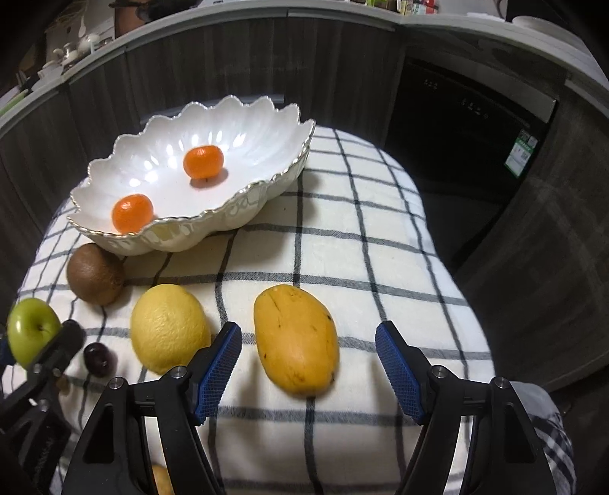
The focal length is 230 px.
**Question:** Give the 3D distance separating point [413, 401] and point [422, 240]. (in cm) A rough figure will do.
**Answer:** 19 cm.

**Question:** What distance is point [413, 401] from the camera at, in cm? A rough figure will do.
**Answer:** 6 cm.

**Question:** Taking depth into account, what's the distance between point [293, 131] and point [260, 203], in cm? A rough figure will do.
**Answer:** 13 cm.

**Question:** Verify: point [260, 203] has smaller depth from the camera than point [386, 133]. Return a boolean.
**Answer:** True

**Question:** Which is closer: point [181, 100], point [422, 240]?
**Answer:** Point [422, 240].

